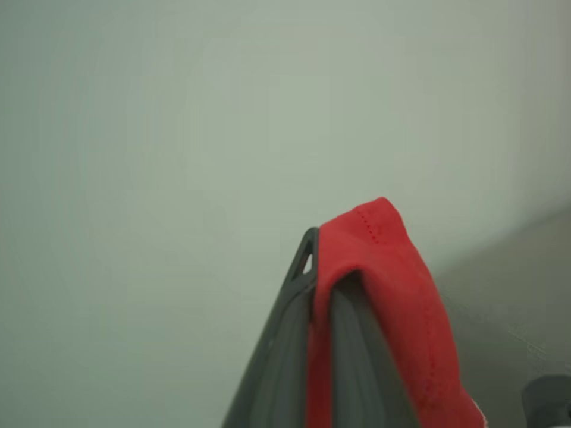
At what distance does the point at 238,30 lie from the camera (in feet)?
1.661

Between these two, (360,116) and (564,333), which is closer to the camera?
(564,333)

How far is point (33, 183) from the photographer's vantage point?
0.457m

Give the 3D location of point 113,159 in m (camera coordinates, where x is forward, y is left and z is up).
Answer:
(0.487, 0.274, 0.087)

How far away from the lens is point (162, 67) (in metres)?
0.482

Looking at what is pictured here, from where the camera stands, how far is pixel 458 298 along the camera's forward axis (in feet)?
1.766

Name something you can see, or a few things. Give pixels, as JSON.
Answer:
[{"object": "fabric", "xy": [389, 279]}]

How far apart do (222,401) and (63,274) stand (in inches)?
15.91

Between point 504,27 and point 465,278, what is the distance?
0.683 meters

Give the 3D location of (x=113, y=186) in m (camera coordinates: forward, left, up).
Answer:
(0.495, 0.279, 0.044)

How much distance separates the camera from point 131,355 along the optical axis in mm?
549

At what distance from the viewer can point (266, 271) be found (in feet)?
2.019

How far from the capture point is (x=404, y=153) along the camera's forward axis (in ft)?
2.242

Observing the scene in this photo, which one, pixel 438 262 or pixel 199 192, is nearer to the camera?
pixel 199 192

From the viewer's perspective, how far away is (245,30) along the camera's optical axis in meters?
0.510

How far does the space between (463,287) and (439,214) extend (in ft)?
0.872

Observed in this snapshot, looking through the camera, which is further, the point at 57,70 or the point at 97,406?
the point at 97,406

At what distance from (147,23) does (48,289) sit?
45.1 centimetres
